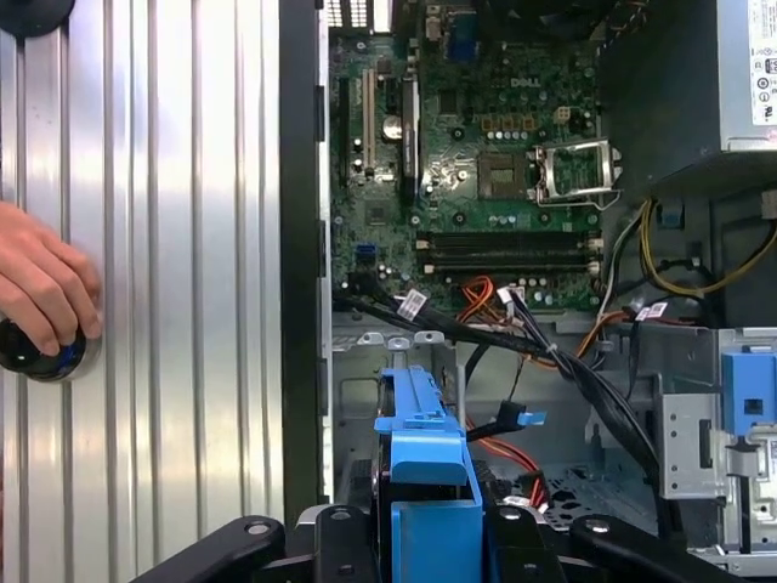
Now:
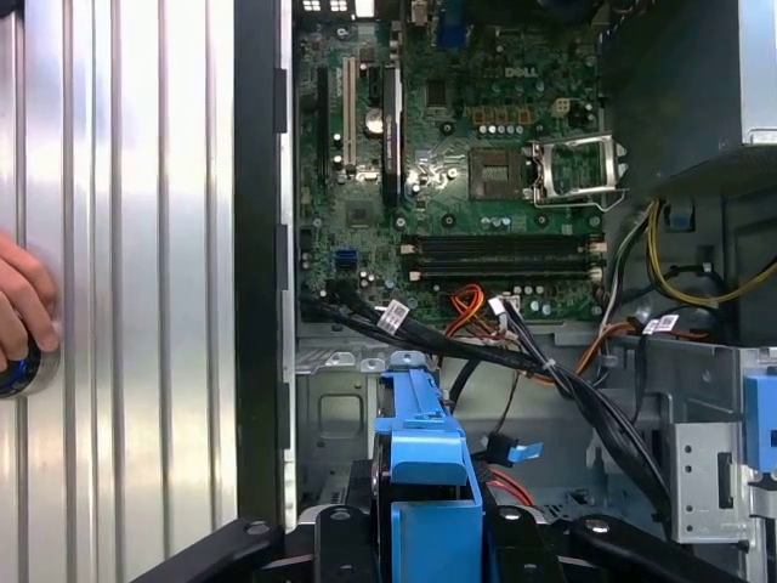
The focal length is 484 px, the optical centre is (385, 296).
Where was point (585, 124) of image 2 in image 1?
[584, 130]
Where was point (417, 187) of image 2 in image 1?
[430, 188]
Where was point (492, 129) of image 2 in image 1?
[499, 135]
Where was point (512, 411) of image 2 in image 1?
[518, 393]
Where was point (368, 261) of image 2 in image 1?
[385, 256]
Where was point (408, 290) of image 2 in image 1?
[422, 282]
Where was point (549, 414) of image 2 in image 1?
[551, 397]
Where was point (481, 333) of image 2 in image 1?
[490, 320]
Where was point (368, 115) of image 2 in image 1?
[385, 122]
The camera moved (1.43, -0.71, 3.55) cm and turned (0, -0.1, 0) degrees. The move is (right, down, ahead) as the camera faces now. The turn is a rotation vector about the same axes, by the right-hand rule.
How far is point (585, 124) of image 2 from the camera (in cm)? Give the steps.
Match in image 1: (584, 130)
Lens distortion: small
Corrected for the turn = (584, 130) rotated by (0, 0.1, 0) degrees = (585, 130)
Parallax in y = 130 - 124 = 6 px, too small to triangulate
Depth: about 38.7 cm
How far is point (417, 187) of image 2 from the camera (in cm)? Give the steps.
Match in image 1: (430, 188)
Lens distortion: small
Corrected for the turn = (430, 188) rotated by (0, 0.1, 0) degrees = (431, 188)
Parallax in x = 431 - 417 = 14 px
Pixels from centre = 431 - 385 = 46 px
Depth = (focal length * move right - pixels from centre * move ahead) / parallax = (484 * 1.43 - 46 * 3.55) / 14 = (692.12 - 163.3) / 14 = 528.82 / 14 = 37.8 cm
